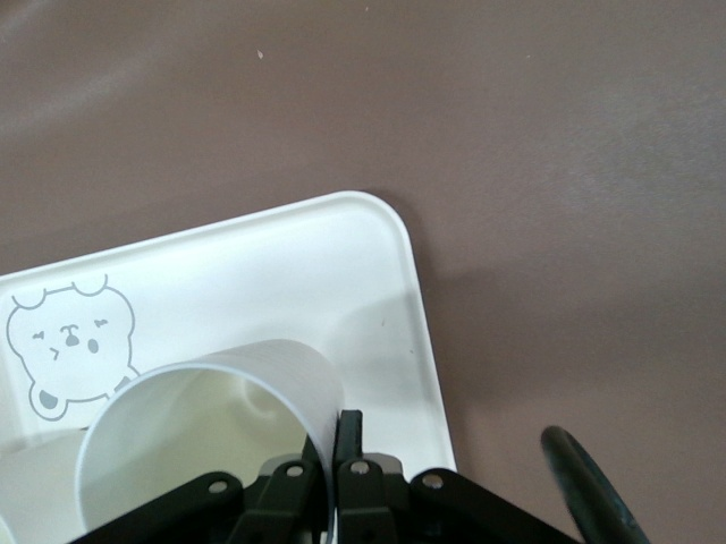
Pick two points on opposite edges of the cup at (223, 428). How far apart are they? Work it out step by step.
Physical size ≈ 8.1 cm
Opposite edges: (81, 450), (338, 411)
Apparent size = √((338 - 81)² + (450 - 411)²) = 260 px
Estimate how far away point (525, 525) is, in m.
0.093
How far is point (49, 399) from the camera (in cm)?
30.2
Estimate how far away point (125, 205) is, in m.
0.277
